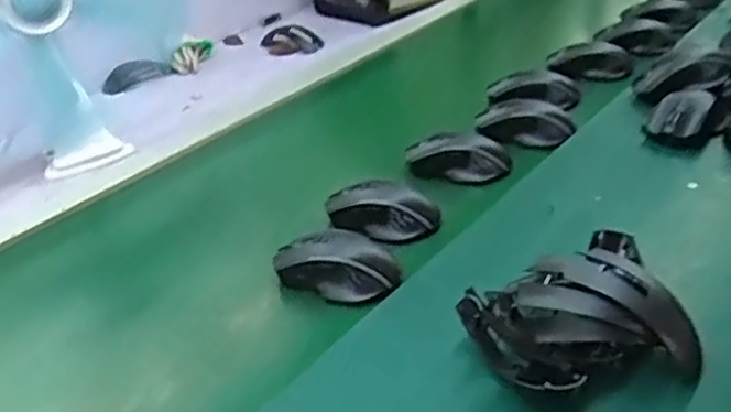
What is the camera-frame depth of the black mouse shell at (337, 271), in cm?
68.7
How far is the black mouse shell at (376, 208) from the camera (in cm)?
76.6
